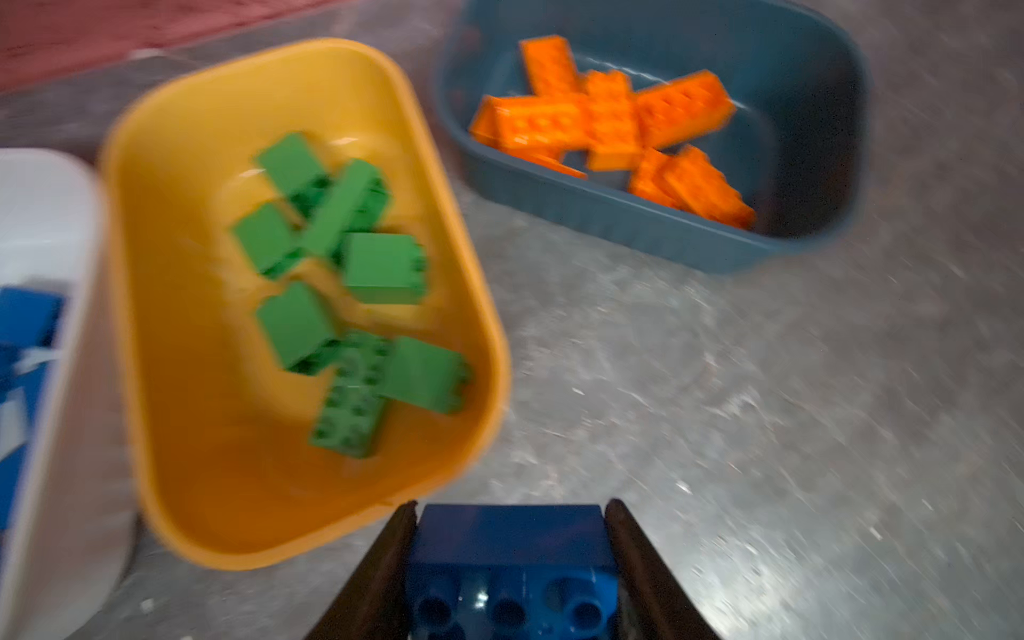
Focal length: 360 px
* **the orange brick at 688,108 tip-to-tip length:** 2.7in.
* **the orange brick at 688,108 vs the blue lego brick at 513,572 farther:** The orange brick.
